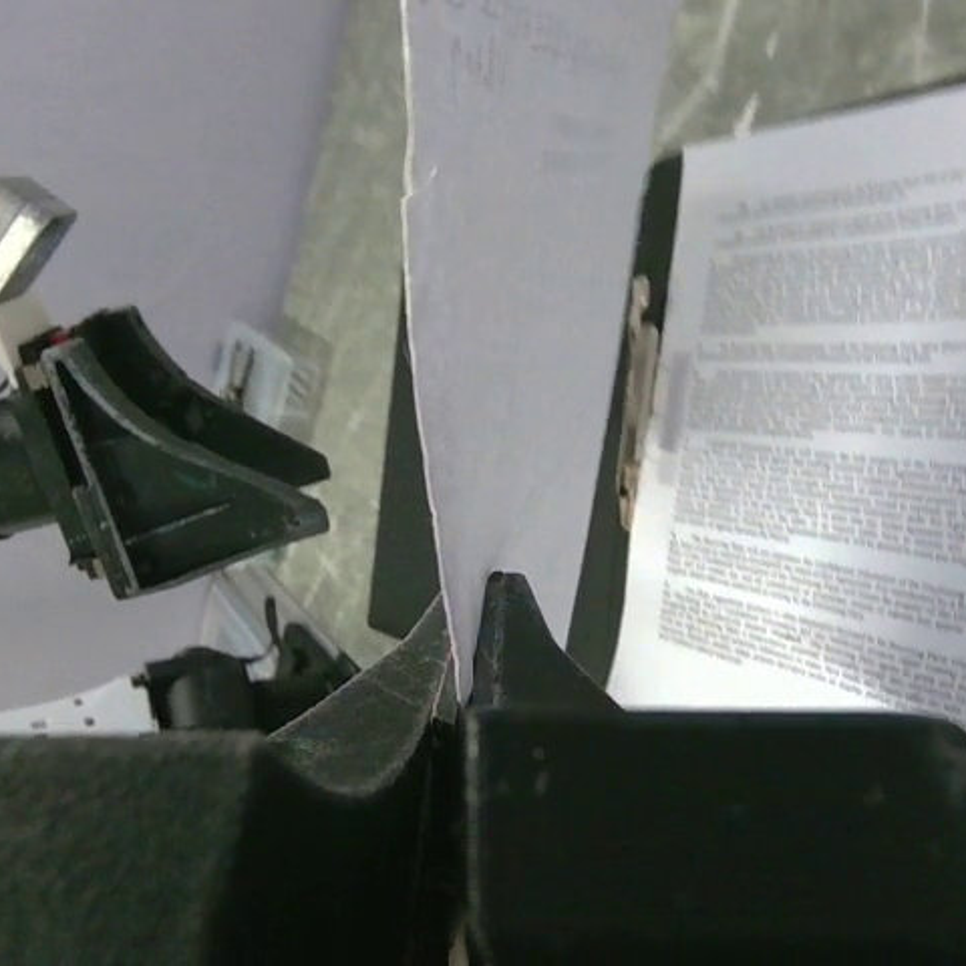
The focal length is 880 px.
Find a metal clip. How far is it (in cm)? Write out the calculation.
Location: (642, 333)
Opposite edges: (630, 528), (646, 281)
Size in the image = sqrt((646 - 630)^2 + (528 - 281)^2) = 248 px
Real size: about 13.1 cm
Depth = focal length * real size / size in the image = 880 * 13.1 / 248 = 46.5 cm
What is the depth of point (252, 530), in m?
0.359
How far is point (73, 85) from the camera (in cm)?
70.6
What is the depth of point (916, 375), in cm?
35.3
